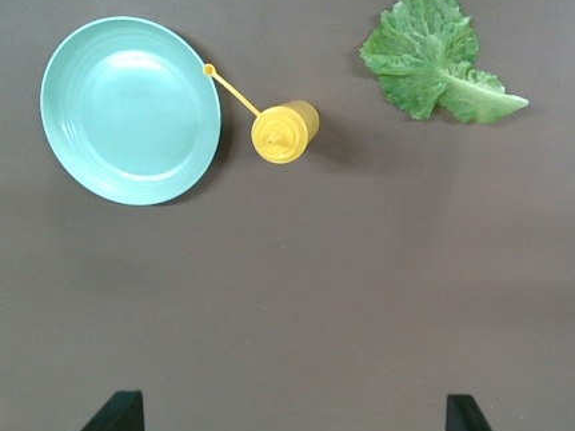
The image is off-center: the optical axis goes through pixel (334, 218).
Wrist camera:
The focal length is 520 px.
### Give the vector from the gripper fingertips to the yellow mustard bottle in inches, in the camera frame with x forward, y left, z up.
(10.1, 1.2, 5.1)

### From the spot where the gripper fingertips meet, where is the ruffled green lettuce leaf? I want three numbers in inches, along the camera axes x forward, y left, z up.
(14.3, -4.6, 8.1)

